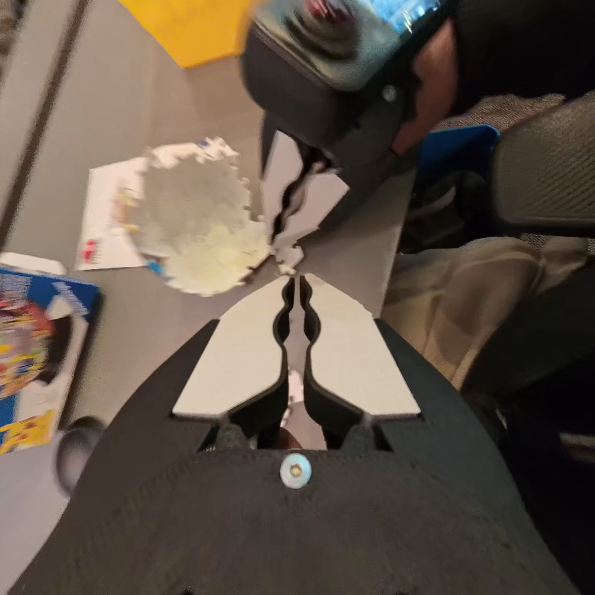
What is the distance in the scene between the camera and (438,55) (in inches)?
5.66

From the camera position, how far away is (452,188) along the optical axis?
590 mm

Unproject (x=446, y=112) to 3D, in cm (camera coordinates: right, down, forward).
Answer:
(10.3, -12.8, 17.4)

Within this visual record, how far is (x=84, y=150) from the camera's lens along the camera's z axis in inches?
14.59

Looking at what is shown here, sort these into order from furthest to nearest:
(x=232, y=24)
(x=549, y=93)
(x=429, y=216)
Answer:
(x=429, y=216) → (x=232, y=24) → (x=549, y=93)

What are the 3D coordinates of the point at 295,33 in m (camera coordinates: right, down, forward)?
(0.000, -0.068, 0.064)

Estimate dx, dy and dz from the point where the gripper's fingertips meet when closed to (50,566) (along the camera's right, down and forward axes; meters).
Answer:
(-0.041, 0.055, -0.102)

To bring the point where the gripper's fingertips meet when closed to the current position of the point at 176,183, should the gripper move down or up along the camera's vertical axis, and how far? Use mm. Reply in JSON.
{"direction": "up", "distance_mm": 79}

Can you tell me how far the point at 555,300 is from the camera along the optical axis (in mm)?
143

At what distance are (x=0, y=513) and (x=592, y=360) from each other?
60.6 cm

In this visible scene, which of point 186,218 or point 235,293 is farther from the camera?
point 235,293

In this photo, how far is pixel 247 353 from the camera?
0.262 feet

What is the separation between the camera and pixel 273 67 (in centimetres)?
7.2

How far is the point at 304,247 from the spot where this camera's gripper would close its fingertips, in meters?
0.111

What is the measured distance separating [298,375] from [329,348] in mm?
157

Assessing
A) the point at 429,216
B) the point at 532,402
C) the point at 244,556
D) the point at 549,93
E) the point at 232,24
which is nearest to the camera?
the point at 244,556

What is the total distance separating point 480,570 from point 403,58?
0.139 metres

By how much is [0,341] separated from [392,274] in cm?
40.8

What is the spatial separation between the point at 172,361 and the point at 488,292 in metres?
0.236

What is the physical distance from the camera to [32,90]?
0.436 metres

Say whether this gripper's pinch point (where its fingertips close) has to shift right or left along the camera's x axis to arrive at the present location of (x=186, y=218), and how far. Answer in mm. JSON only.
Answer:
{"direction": "left", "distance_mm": 94}

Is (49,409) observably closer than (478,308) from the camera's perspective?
No

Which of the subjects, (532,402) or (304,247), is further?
(304,247)

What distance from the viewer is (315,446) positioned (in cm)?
21.7

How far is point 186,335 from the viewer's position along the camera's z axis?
27.3 cm

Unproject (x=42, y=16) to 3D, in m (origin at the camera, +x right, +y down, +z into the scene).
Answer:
(-0.468, -0.517, 0.459)

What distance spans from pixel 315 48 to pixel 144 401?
0.102m
